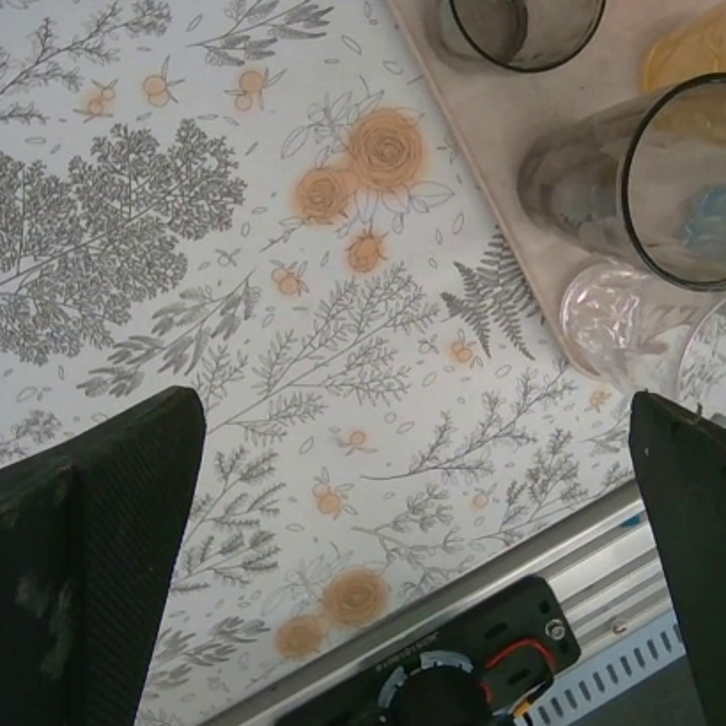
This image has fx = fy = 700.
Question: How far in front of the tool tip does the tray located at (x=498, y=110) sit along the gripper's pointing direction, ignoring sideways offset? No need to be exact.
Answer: 25 centimeters

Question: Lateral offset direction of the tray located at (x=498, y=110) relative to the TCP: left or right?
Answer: Right

